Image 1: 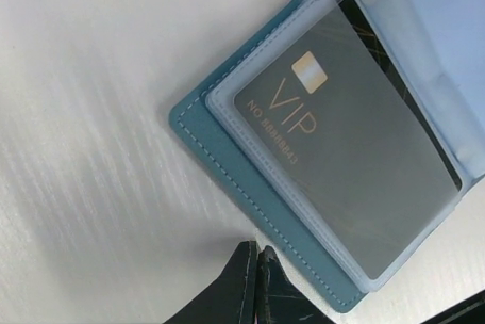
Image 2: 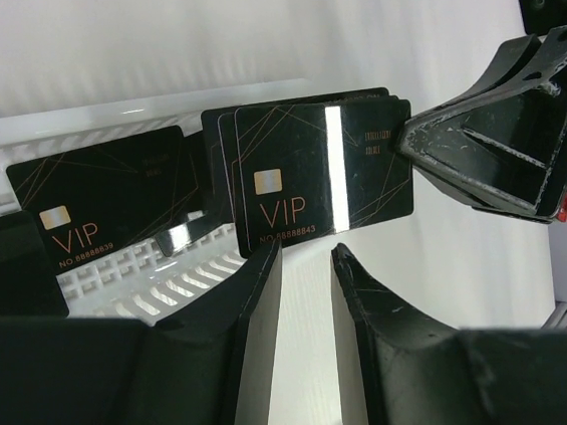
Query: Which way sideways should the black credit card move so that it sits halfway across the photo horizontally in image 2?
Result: right
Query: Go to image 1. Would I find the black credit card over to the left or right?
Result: right
